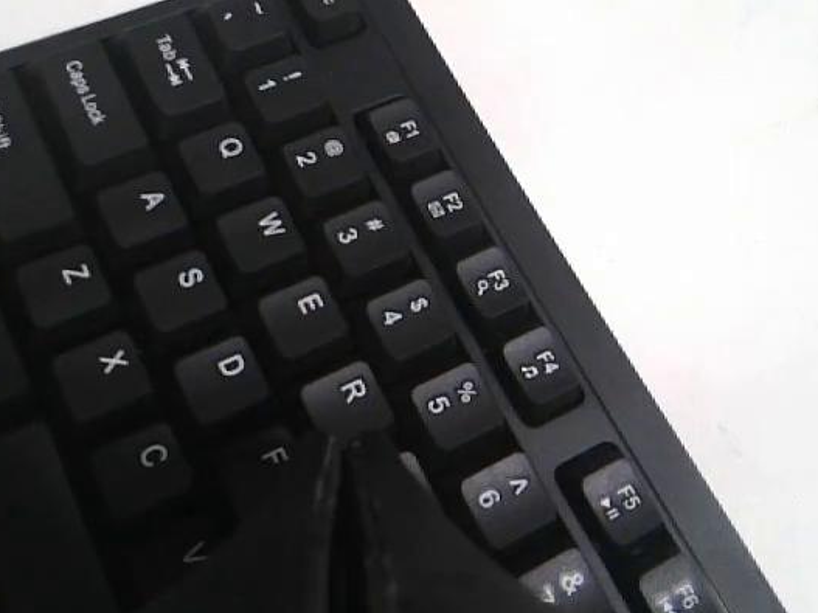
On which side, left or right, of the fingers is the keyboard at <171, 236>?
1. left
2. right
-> 1. left
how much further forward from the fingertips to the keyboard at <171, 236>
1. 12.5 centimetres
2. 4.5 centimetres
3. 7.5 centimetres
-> 2. 4.5 centimetres
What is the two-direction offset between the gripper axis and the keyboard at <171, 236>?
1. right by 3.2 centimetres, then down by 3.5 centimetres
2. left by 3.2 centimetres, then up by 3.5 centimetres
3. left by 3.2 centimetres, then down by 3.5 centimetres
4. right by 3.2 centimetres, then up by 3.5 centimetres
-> 2. left by 3.2 centimetres, then up by 3.5 centimetres
